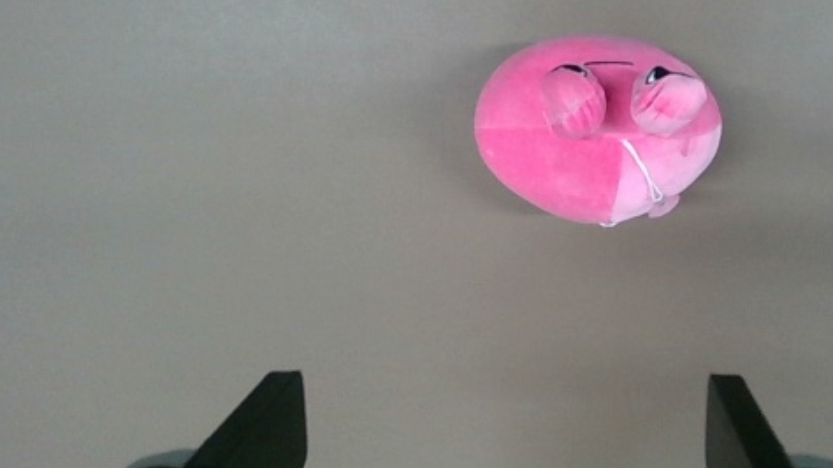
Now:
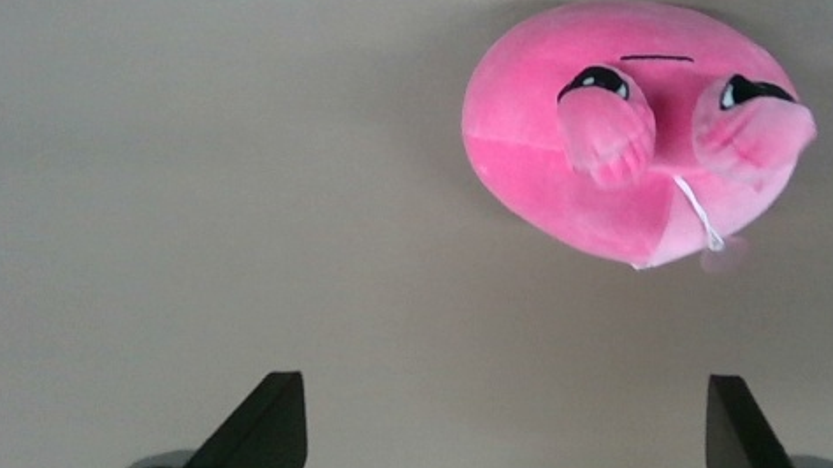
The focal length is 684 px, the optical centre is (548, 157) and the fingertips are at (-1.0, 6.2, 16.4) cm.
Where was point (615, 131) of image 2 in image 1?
[576, 92]
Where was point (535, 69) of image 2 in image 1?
[526, 75]
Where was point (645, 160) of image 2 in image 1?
[598, 118]
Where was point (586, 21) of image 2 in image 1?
[561, 43]
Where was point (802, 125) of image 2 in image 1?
[696, 89]
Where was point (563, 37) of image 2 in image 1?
[545, 53]
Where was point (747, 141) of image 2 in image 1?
[662, 100]
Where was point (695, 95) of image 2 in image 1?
[632, 82]
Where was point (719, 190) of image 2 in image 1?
[655, 151]
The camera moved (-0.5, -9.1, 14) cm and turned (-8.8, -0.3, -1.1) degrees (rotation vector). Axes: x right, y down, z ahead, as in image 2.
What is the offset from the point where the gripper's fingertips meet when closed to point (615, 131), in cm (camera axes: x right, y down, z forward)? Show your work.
Match in image 1: (576, 92)
Lens distortion: small
Corrected for the turn = (576, 92) rotated by (8.8, 0.3, 1.1) degrees = (583, -16)
Parallax in y = -16 - 131 = -147 px
Pixels from centre = -16 - 157 = -173 px
Depth = (focal length · move down - pixels from centre · move ahead) / parallax = (684 · (-9.1) - (-173) · 14) / (-147) = (-6224.4 - (-2422)) / (-147) = -3802.4 / (-147) = 25.9 cm
Right of the camera = (x - centre x) · depth / focal length = (615 - 548) · 25.9 / 684 = 2.5 cm
Down from the camera = (y - centre y) · depth / focal length = (131 - 157) · 25.9 / 684 = -1.0 cm
From the fingertips = (right, down, depth) - fingertips = (2.5, -1.0, 25.9) - (-1.0, 6.2, 16.4) = (3.5, -7.2, 9.5) cm
If I closed now, would that point be between the fingertips? no
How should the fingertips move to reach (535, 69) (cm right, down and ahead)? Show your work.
Match in image 1: (526, 75)
Lens distortion: small
Corrected for the turn = (526, 75) rotated by (8.8, 0.3, 1.1) degrees = (532, -35)
Parallax in y = -35 - 69 = -104 px
Pixels from centre = -35 - 157 = -192 px
Depth = (focal length · move down - pixels from centre · move ahead) / parallax = (684 · (-9.1) - (-192) · 14) / (-104) = (-6224.4 - (-2688)) / (-104) = -3536.4 / (-104) = 34.0 cm
Right of the camera = (x - centre x) · depth / focal length = (535 - 548) · 34.0 / 684 = -0.6 cm
Down from the camera = (y - centre y) · depth / focal length = (69 - 157) · 34.0 / 684 = -4.4 cm
From the fingertips = (right, down, depth) - fingertips = (-0.6, -4.4, 34.0) - (-1.0, 6.2, 16.4) = (0.4, -10.6, 17.6) cm
If I closed now, would that point be between the fingertips? no
